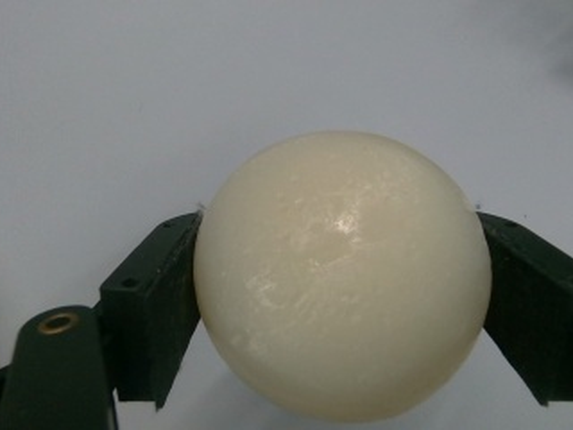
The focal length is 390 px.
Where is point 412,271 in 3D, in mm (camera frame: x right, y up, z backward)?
(24, -11, -73)

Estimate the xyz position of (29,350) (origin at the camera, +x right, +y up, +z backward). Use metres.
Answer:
(-0.039, -0.021, -0.060)

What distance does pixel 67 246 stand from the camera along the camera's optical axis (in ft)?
0.622

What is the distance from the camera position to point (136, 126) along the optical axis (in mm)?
228

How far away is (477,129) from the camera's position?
0.224 m

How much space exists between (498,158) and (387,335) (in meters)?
0.182

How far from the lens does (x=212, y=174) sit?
209 mm

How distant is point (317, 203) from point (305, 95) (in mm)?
175

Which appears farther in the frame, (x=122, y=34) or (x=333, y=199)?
(x=122, y=34)

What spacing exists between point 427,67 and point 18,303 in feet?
0.864

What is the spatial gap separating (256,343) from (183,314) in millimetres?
19

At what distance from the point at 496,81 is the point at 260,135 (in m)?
0.156

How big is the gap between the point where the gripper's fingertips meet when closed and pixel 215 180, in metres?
0.109

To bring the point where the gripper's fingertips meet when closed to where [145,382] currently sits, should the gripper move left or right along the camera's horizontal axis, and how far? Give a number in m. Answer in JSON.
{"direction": "left", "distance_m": 0.037}

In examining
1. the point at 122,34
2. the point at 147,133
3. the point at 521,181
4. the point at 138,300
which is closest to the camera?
the point at 138,300

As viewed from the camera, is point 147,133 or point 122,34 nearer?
point 147,133

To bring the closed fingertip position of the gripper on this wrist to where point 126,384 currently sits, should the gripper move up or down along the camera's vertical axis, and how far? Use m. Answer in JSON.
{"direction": "down", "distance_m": 0.023}

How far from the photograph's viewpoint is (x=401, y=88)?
0.241m

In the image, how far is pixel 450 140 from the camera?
21.9 cm

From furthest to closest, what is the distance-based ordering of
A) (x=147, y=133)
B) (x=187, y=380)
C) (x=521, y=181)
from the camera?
(x=147, y=133)
(x=521, y=181)
(x=187, y=380)

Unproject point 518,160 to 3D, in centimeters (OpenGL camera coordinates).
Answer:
(12.9, 3.0, -21.2)

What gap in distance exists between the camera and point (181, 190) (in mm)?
205

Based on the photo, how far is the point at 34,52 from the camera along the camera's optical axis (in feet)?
0.861

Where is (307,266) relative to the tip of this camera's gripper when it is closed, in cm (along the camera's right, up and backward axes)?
(-0.8, -0.2, 3.9)

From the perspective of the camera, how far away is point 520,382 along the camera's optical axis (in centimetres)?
15.5

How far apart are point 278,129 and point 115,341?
0.569 feet

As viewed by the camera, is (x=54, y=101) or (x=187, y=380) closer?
(x=187, y=380)
